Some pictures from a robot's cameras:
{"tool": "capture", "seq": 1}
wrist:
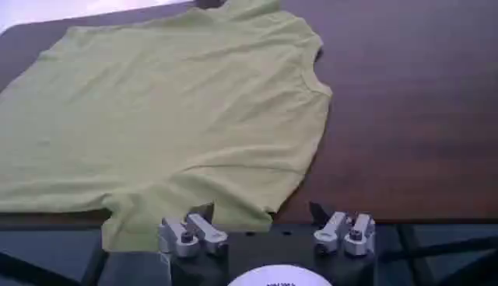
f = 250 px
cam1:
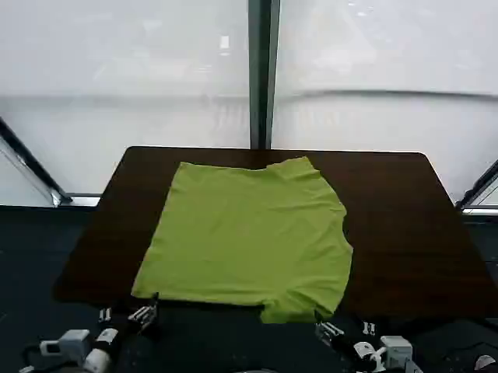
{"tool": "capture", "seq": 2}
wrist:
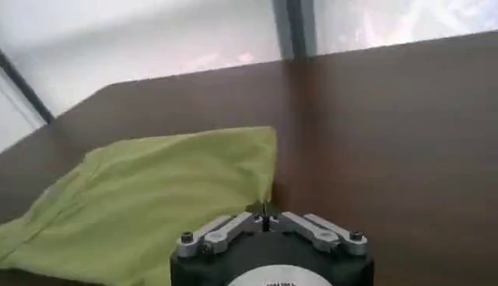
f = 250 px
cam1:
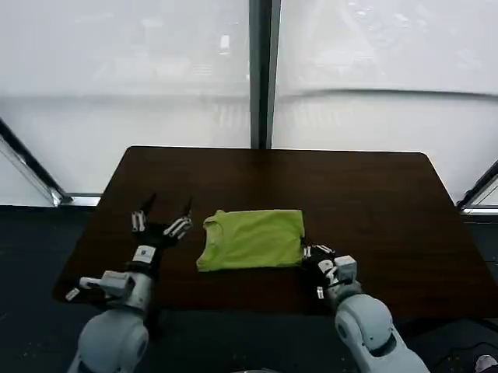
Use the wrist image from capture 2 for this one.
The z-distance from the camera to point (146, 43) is 31 inches.
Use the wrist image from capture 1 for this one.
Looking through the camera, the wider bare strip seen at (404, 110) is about 12 inches away.
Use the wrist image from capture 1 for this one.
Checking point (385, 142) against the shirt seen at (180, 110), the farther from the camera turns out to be the shirt seen at (180, 110).
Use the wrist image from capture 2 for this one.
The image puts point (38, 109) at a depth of 43 inches.
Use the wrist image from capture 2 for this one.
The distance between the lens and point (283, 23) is 26 inches.
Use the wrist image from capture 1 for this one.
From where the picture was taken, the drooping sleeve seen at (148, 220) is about 10 inches away.
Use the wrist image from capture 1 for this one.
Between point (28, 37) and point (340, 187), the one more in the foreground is point (340, 187).
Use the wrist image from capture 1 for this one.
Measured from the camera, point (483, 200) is 9 inches away.
